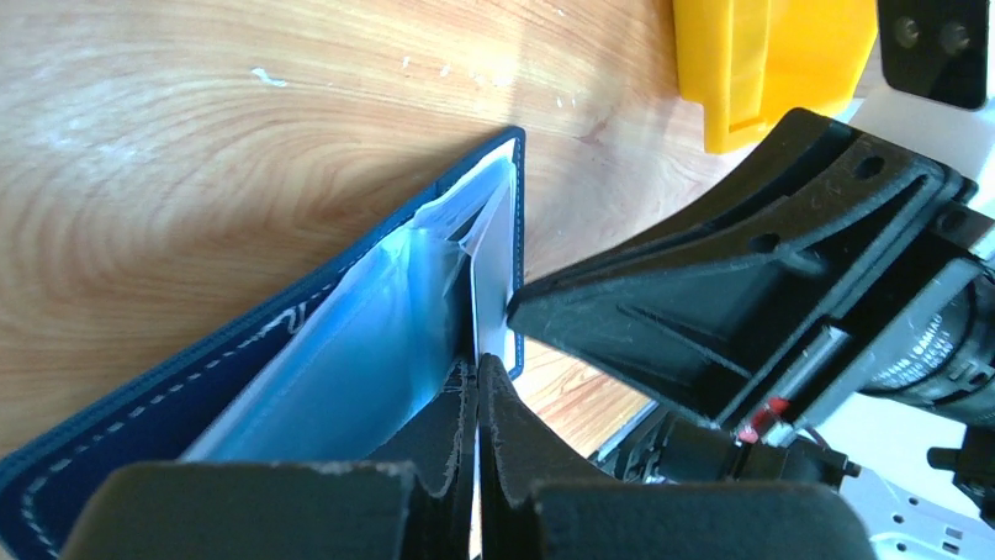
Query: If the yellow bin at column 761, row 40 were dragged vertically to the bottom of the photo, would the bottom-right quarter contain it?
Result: Yes
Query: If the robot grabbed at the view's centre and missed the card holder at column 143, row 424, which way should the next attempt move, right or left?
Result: Left
